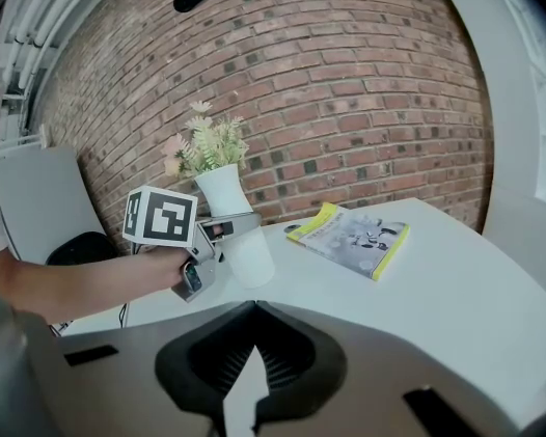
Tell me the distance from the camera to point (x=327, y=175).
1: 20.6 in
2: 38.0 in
1: 20.6 in
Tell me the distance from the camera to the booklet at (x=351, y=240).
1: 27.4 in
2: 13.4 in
2: 13.4 in
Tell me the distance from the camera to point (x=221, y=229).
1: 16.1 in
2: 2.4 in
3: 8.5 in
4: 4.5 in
3: 8.5 in
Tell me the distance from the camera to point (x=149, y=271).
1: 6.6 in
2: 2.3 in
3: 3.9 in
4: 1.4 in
1: 6.6 in
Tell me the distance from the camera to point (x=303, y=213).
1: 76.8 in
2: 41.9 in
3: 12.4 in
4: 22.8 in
4: 22.8 in
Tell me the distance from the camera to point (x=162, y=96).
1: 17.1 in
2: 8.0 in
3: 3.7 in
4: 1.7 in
1: 17.1 in
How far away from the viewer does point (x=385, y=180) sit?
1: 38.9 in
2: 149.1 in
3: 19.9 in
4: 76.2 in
3: 19.9 in
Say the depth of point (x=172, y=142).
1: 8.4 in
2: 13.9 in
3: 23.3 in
1: 8.4 in
